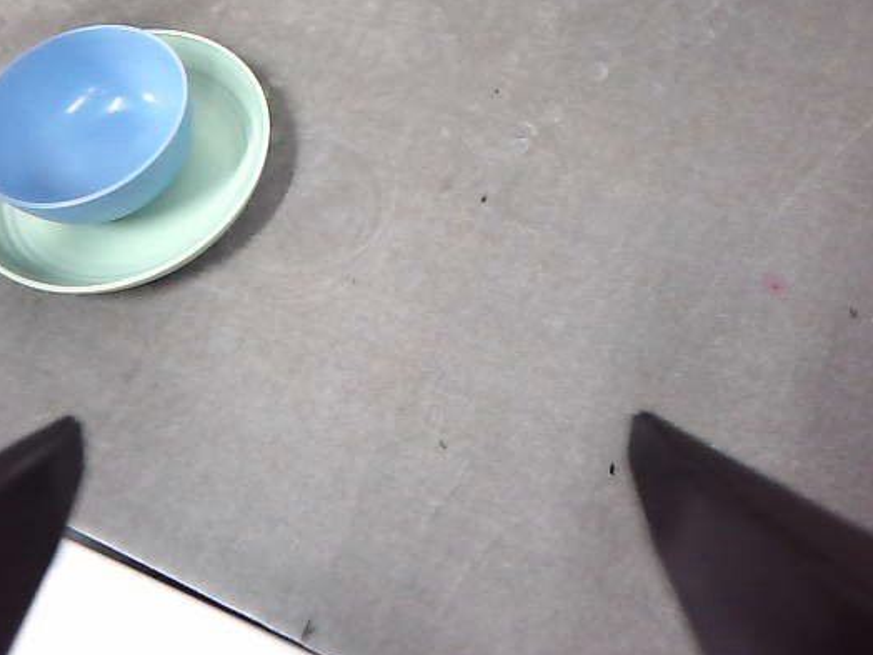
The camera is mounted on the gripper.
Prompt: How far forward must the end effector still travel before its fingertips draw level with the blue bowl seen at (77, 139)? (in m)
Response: 0.386 metres forward.

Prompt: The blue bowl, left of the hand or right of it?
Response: My answer: left.

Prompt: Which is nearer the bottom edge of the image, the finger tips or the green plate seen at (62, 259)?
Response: The finger tips are nearer the bottom of the image than the green plate seen at (62, 259).

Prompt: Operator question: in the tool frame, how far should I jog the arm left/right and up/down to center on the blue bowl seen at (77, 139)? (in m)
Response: Move the gripper 0.182 metres left and 0.034 metres down.

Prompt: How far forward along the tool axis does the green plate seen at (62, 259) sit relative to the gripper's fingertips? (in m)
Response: Approximately 0.334 metres.

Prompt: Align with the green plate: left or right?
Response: Should be left.

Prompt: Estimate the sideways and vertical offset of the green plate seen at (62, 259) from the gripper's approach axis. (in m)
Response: You'd move 0.182 metres left and 0.098 metres down.

